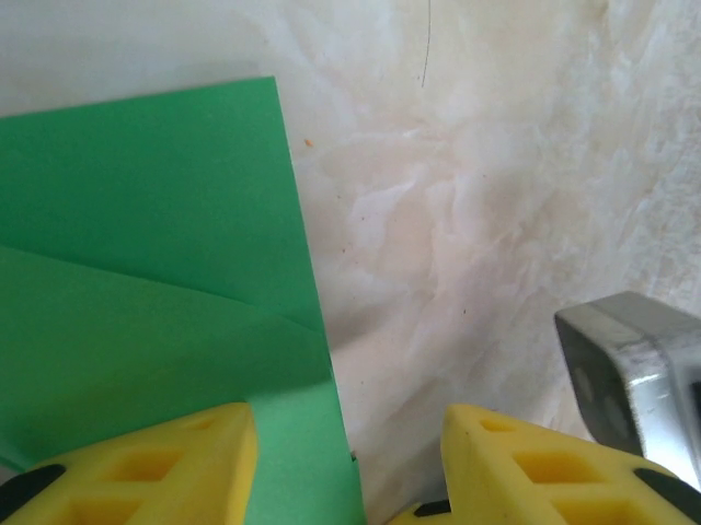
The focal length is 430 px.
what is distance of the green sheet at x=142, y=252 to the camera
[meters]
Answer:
0.072 m
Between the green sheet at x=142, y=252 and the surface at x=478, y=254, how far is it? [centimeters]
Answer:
10.0 cm
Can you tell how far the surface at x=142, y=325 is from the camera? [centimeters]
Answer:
7.2 cm
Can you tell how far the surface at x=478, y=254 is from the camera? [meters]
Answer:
0.137 m
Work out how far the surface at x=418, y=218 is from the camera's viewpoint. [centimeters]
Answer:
11.4 cm
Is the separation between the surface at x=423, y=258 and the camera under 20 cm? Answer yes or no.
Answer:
yes
